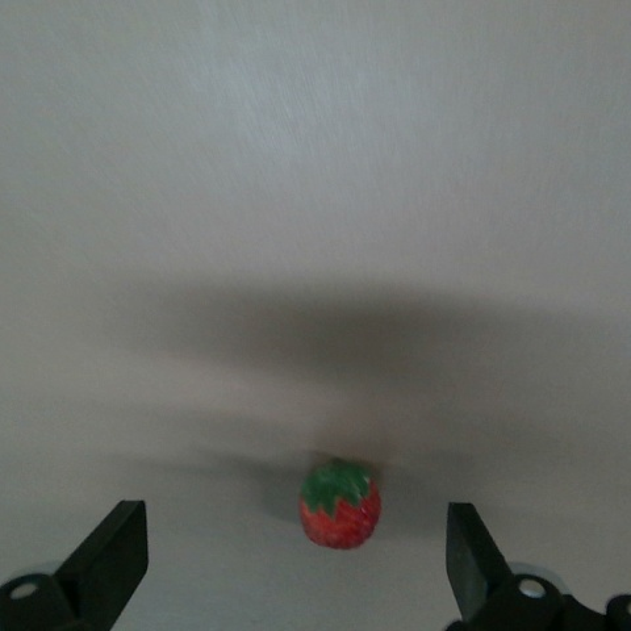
In camera coordinates, the strawberry has a depth of 19.0 centimetres.
The real width of the strawberry is roughly 3.1 centimetres.
